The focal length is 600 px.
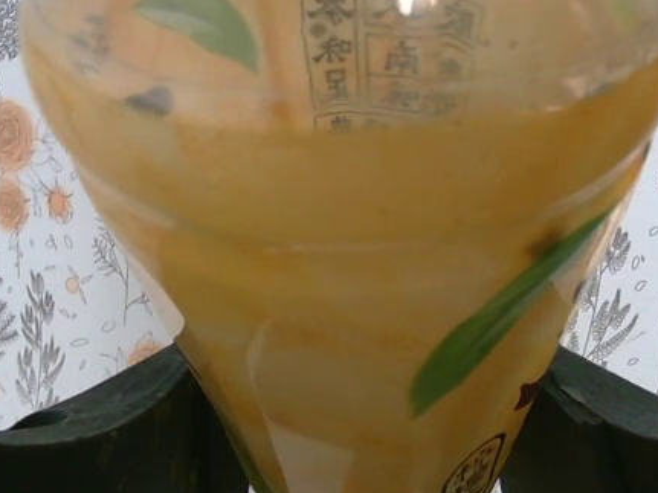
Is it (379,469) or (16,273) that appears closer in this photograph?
(379,469)

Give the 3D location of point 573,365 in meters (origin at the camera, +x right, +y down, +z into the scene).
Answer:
(0.041, 0.020, 0.099)

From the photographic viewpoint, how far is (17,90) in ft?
1.182

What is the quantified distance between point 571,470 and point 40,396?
379mm

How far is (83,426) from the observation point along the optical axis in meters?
0.071

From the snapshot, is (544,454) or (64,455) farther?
(544,454)

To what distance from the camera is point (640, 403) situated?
80mm

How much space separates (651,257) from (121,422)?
24.5cm

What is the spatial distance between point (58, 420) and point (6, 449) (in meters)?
0.027

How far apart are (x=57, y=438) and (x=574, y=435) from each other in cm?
6.0

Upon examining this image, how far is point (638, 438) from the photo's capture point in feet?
0.195

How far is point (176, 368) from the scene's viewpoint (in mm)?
95

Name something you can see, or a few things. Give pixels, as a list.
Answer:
- yellow-orange plastic bottle (358,215)

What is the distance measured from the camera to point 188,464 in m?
0.092

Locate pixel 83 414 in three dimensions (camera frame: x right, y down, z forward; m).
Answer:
(-0.031, 0.021, 0.077)

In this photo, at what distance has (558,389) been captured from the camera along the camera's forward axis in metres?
0.086

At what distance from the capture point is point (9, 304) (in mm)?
384
